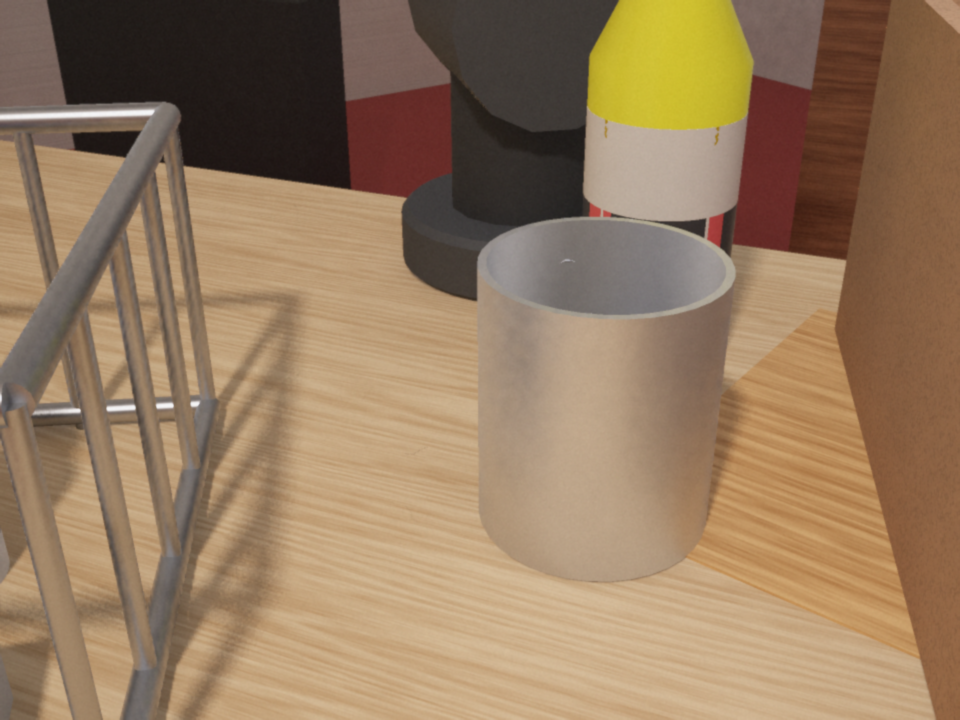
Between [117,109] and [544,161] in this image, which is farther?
[544,161]

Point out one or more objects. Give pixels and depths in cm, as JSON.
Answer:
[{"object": "mug", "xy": [599, 393], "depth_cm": 33.3}]

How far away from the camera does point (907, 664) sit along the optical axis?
33.6 centimetres

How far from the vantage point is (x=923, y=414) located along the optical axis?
356 millimetres

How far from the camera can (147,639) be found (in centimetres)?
31.5

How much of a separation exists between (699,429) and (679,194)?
12.0cm

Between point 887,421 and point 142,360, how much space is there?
27.1cm

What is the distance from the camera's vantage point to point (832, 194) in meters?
1.947

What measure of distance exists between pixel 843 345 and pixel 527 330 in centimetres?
23.7

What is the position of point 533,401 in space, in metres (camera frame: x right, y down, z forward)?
(0.017, 0.013, 0.344)

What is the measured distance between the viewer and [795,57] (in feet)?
13.635

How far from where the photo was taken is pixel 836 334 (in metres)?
0.531

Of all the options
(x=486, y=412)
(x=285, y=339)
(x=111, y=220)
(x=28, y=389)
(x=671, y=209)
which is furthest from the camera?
(x=285, y=339)

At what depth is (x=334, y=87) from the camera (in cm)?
215.8

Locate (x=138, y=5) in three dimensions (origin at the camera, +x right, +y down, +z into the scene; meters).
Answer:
(-0.676, -0.702, 2.118)

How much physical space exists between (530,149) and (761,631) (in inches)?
11.37

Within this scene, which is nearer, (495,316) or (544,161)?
(495,316)

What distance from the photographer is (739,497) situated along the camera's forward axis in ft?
1.351
